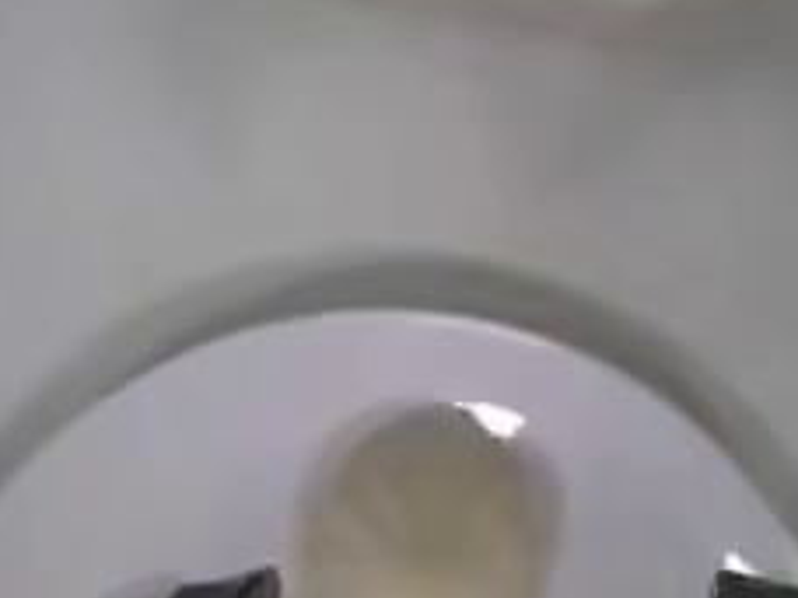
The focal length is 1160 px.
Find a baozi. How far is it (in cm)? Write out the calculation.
Pixel: (432, 543)
Edge pixels: (302, 529), (545, 583)
Size in the image = sqrt((545 - 302)^2 + (583 - 529)^2) = 249 px
True size ≈ 8.3 cm
Depth = focal length * true size / size in the image = 1160 * 8.3 / 249 = 38.7 cm
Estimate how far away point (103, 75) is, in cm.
39.5
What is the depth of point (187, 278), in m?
0.39
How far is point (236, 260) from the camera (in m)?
0.39
